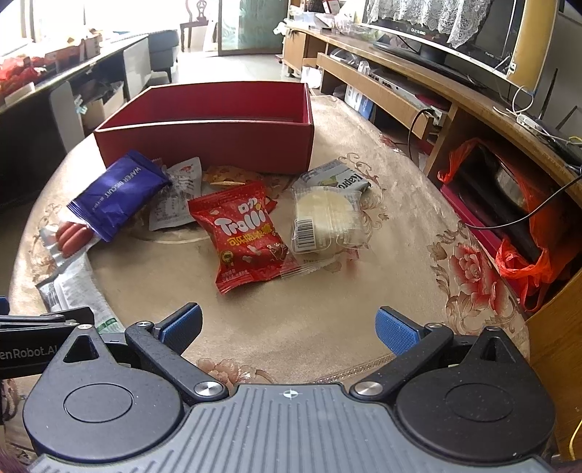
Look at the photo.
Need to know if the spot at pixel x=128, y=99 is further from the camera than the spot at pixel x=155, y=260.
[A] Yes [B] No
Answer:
A
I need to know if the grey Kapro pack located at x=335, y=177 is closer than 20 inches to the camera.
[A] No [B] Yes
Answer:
B
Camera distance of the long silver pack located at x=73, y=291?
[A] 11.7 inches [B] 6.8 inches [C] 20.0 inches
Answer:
B
